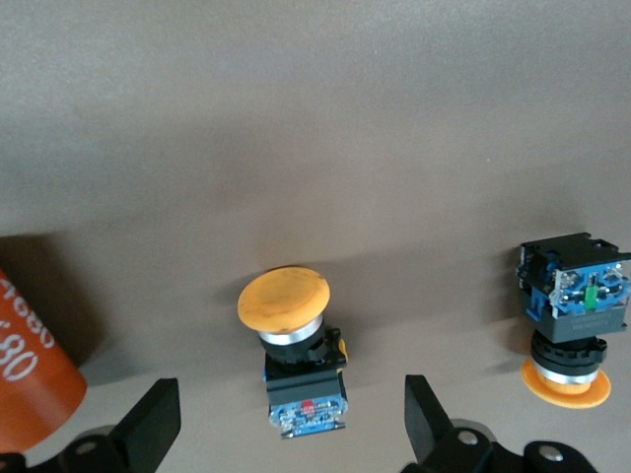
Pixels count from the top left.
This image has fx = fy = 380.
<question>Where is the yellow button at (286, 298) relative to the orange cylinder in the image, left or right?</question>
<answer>Right.</answer>
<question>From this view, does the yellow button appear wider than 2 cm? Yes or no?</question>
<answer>Yes.</answer>
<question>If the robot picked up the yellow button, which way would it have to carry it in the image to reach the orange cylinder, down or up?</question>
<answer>Down.</answer>
